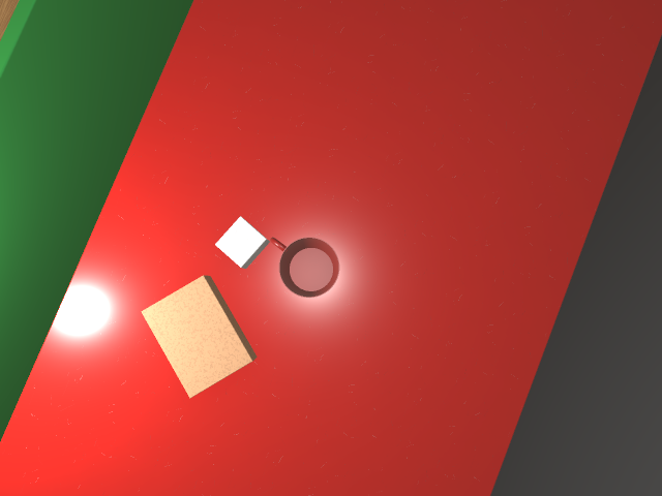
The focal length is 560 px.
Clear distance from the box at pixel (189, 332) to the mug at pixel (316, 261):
11.6 cm
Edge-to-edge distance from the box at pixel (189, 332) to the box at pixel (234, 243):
5.2 cm
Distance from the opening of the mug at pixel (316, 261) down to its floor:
10.9 cm
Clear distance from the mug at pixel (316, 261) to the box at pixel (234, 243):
0.7 cm
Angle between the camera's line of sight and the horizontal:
86°
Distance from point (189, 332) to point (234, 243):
16.8 cm
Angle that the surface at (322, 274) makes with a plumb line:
90°
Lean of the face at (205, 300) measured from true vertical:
90°
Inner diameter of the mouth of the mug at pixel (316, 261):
9.6 cm
